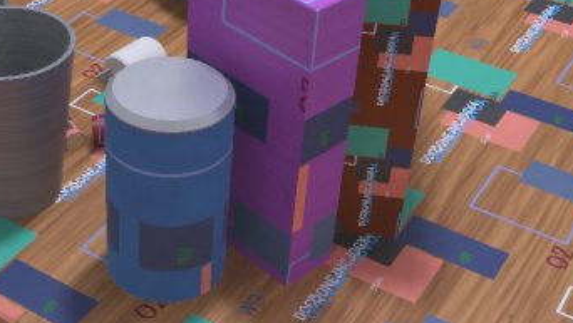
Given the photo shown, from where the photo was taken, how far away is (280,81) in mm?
532

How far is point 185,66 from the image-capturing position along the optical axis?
0.548m

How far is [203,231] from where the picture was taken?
0.555 metres

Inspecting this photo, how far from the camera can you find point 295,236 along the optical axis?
581mm

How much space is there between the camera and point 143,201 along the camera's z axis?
53.5cm

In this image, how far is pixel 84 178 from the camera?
661 millimetres

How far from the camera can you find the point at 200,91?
1.739 ft

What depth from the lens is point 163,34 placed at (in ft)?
2.647
